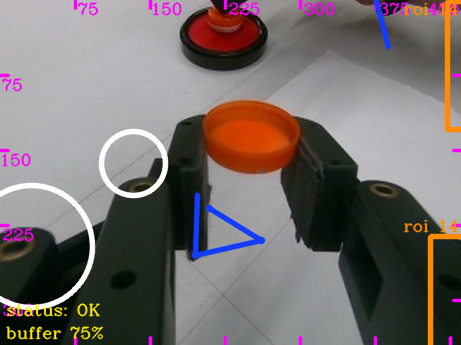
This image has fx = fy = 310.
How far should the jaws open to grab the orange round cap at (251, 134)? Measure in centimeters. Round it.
roughly 3 cm

